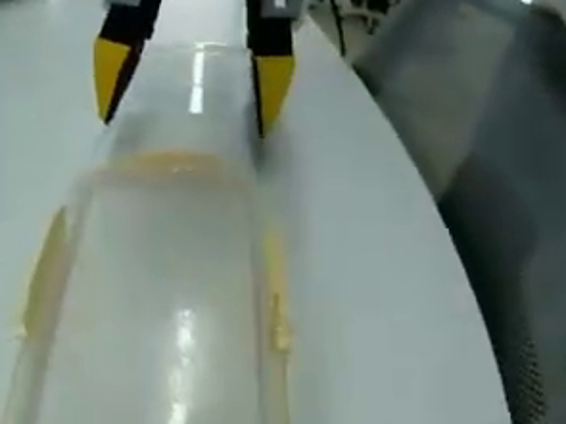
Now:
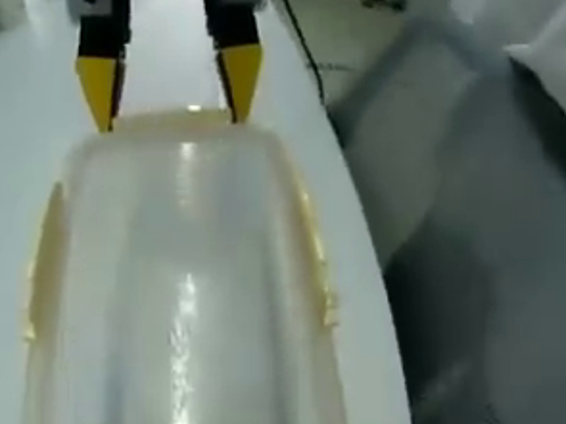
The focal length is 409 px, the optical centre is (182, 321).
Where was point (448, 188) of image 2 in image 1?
[483, 127]
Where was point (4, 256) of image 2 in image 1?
[5, 158]
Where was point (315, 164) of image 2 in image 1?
[346, 107]
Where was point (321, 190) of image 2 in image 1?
[355, 127]
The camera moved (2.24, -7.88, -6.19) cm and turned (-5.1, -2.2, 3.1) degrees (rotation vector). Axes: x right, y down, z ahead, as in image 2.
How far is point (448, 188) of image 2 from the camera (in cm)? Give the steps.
In image 1: (483, 127)
Lens distortion: too large to triangulate
Depth by eye ≈ 26.8 cm
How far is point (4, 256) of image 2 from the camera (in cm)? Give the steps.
In image 1: (5, 158)
Lens distortion: too large to triangulate
Depth by eye ≈ 31.3 cm
